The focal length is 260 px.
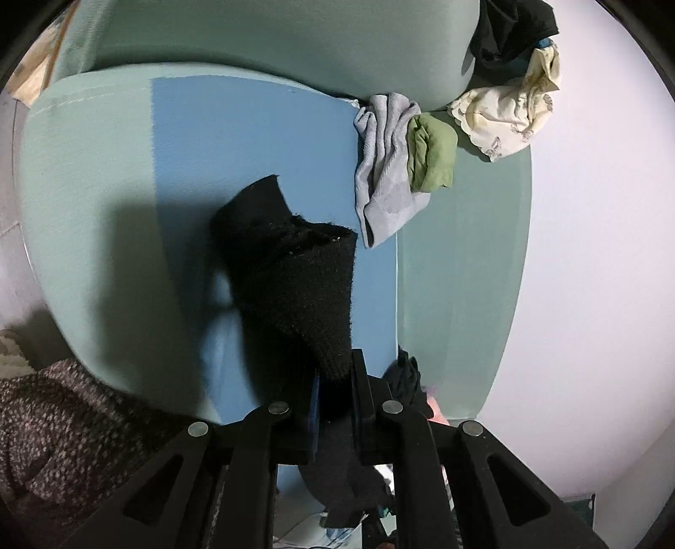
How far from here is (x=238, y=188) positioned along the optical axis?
0.192 meters

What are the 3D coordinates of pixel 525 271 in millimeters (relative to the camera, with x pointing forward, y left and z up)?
(610, -565, 51)

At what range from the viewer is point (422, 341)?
0.818 m

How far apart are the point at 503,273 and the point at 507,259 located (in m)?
0.042

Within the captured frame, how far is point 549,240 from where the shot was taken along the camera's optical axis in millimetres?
545

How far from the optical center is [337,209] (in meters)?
0.351

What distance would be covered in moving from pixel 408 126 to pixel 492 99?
10.18 inches

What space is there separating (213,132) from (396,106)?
303 millimetres

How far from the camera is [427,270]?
0.696 meters

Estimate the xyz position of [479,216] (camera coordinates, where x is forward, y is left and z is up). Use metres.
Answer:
(0.574, -0.373, 0.185)

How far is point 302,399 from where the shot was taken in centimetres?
8.1

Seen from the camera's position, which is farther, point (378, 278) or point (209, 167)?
point (378, 278)

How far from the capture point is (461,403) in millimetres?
905

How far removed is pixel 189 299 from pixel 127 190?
0.293 ft

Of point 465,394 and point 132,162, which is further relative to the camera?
point 465,394

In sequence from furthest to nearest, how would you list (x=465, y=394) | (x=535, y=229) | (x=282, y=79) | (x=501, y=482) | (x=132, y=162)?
1. (x=465, y=394)
2. (x=535, y=229)
3. (x=282, y=79)
4. (x=132, y=162)
5. (x=501, y=482)

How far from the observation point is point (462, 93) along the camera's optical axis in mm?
405
